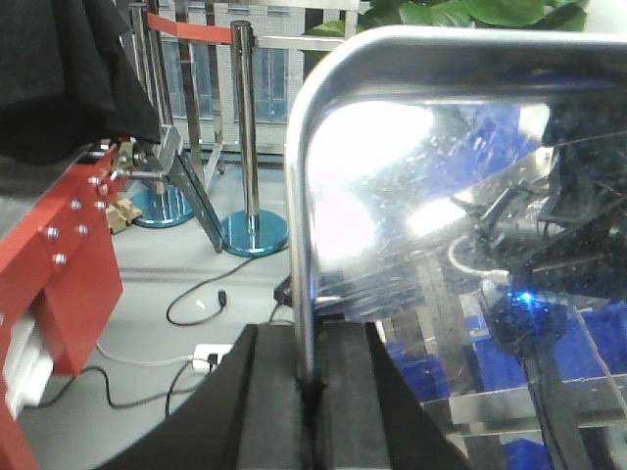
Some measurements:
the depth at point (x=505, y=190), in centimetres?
Approximately 16.1 cm
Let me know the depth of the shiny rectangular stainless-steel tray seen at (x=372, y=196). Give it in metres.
Approximately 0.150 m
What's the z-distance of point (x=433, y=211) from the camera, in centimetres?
Approximately 15.8 cm
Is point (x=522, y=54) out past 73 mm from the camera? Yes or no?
Yes
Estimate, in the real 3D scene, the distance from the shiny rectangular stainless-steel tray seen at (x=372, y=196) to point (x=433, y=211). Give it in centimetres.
Approximately 2.3 cm
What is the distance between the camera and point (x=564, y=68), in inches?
Approximately 5.7 in
